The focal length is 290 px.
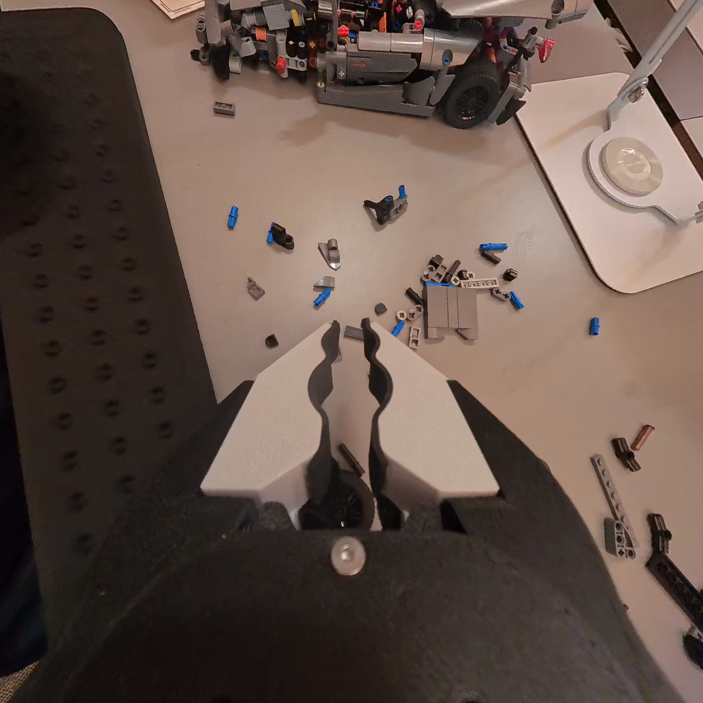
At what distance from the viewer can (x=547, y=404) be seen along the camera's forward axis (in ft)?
0.742

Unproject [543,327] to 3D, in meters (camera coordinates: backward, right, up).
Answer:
(-0.240, 0.157, 0.019)

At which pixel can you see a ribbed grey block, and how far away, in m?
(450,306), 0.223 m

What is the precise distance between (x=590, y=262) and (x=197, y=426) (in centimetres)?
33.7

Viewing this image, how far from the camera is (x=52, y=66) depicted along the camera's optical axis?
0.677ft

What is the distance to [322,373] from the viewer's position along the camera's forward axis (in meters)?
0.101

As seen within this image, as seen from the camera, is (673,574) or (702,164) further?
(702,164)

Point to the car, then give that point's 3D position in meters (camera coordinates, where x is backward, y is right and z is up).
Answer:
(399, 64), at (-0.228, 0.037, 0.221)

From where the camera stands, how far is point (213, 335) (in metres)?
0.204

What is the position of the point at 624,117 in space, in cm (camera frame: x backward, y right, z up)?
(-29.8, 27.6, 23.7)

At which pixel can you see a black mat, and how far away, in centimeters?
(76,266), 17.9 centimeters

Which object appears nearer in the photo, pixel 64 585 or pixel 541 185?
pixel 64 585

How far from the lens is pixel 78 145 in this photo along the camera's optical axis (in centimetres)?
19.6

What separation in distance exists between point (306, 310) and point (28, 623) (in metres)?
0.310

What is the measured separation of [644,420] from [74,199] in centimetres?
43.9

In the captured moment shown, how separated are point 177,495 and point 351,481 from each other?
135 mm

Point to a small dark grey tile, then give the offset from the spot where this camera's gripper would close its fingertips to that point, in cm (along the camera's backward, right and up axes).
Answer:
[353,332], offset (-6.2, 0.1, -0.1)

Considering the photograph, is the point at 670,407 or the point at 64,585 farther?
the point at 670,407

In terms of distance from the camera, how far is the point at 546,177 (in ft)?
0.905

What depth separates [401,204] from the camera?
9.33 inches

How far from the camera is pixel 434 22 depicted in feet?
0.748
